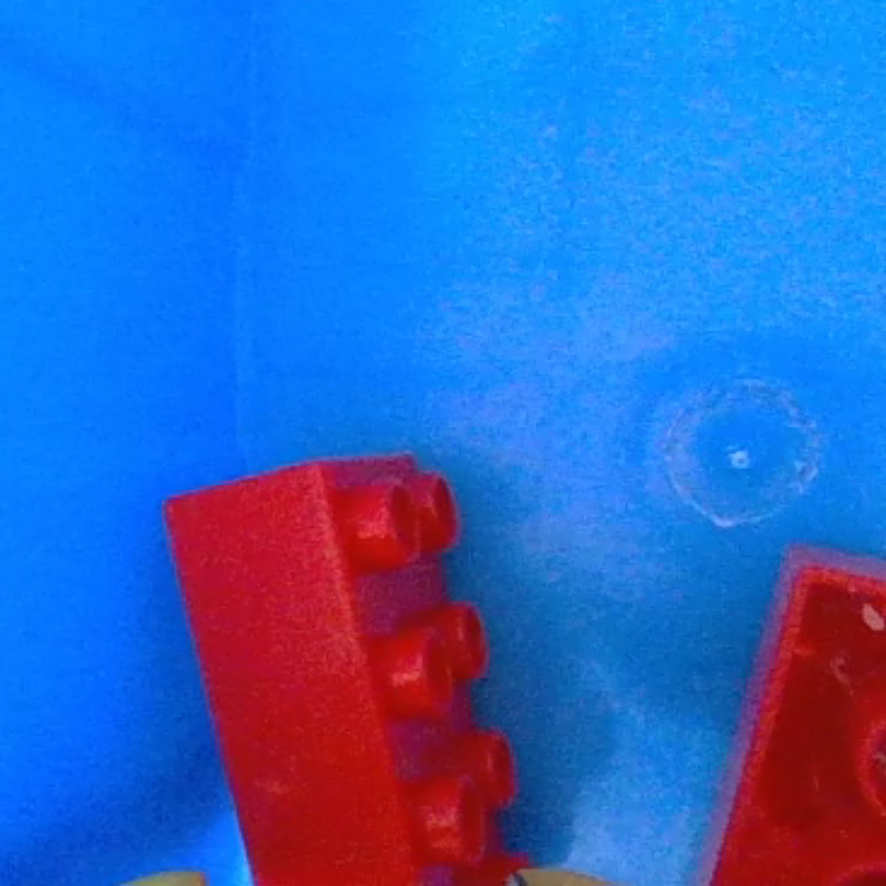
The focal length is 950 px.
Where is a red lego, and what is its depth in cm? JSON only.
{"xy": [341, 657], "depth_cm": 9.4}
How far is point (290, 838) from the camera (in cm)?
9.9
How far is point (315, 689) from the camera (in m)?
0.10
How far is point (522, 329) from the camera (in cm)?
11.4
